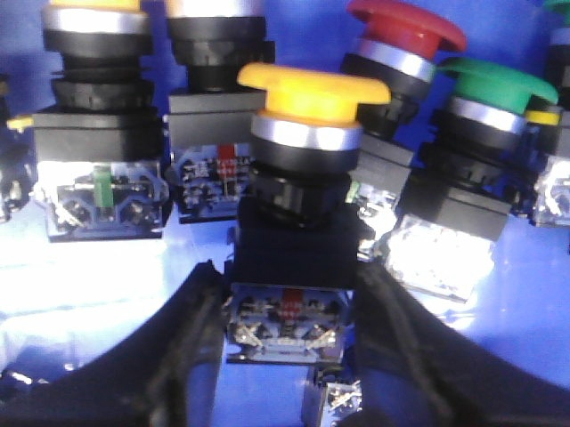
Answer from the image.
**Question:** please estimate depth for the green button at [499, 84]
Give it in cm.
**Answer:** 13.7

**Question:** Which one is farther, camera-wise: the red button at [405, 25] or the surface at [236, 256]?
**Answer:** red button at [405, 25]

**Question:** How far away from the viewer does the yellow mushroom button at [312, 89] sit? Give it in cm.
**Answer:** 9.4

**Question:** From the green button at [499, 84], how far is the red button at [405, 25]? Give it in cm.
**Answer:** 3.5

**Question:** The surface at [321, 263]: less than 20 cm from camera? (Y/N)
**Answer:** Y.

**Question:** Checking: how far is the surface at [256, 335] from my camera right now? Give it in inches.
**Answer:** 4.5

